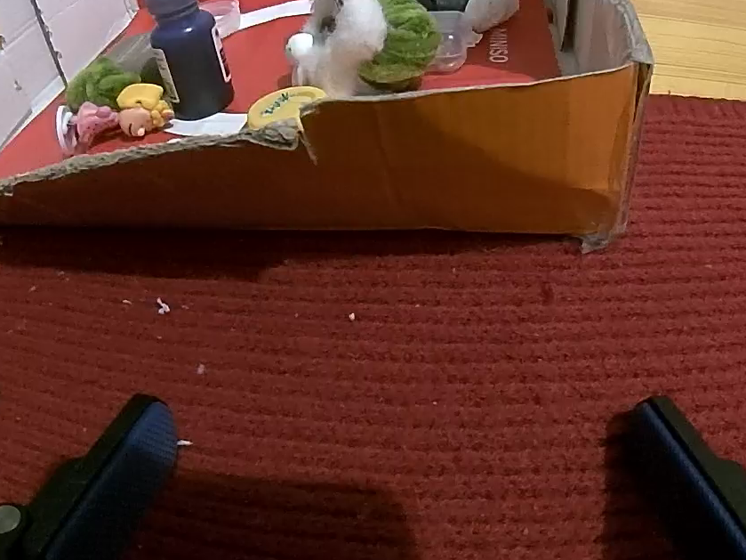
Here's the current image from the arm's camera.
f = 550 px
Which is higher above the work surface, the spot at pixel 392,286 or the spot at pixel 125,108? spot at pixel 125,108
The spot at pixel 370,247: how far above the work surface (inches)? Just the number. 0.0
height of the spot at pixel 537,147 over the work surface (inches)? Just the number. 1.6
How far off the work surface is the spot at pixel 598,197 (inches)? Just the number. 0.8
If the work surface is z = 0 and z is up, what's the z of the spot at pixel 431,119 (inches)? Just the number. 2.0
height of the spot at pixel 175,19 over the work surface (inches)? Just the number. 1.9
